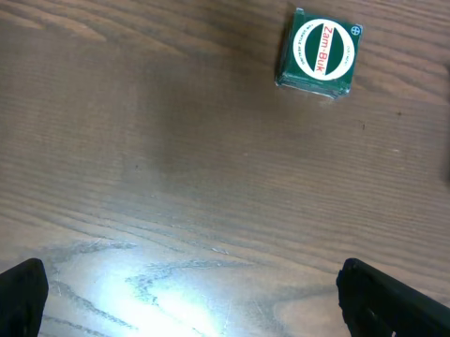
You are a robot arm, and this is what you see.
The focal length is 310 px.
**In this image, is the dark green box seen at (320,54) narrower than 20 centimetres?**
Yep

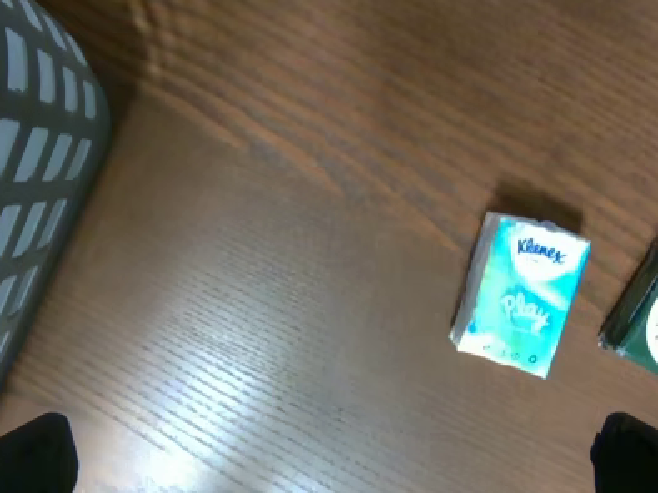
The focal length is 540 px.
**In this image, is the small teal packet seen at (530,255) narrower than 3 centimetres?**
Nope

